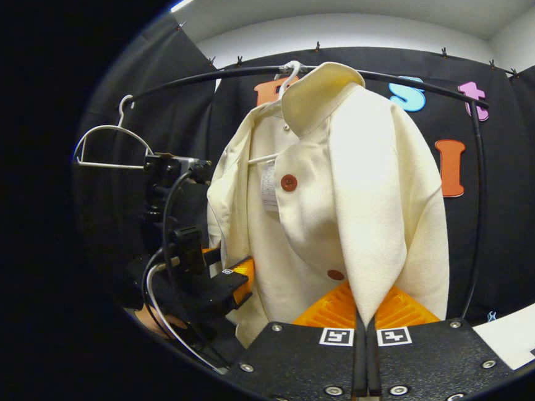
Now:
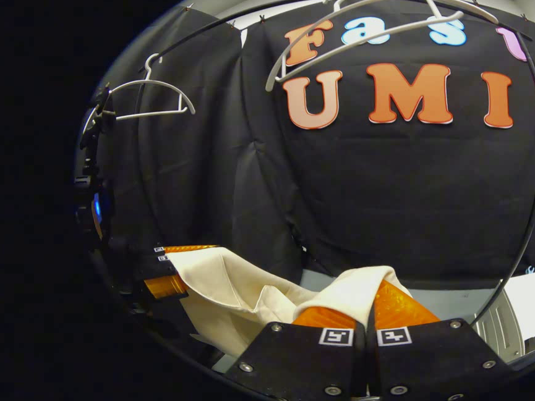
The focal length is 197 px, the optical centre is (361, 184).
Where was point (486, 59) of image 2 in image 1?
[442, 125]
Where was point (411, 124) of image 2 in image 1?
hidden
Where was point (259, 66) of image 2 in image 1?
[227, 116]
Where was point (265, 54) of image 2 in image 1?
[234, 105]
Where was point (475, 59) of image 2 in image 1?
[432, 125]
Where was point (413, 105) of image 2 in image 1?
hidden
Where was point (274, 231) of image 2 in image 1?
hidden
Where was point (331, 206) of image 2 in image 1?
hidden
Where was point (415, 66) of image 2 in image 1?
hidden
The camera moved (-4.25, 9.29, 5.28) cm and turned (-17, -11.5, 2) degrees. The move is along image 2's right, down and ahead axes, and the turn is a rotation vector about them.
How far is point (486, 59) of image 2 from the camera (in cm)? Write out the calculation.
Same point in image 1: (442, 125)
Lens distortion: too large to triangulate
Depth ≈ 64.3 cm
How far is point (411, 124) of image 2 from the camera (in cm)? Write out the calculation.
Same point in image 1: hidden, so can't triangulate
Depth ≈ 82.8 cm
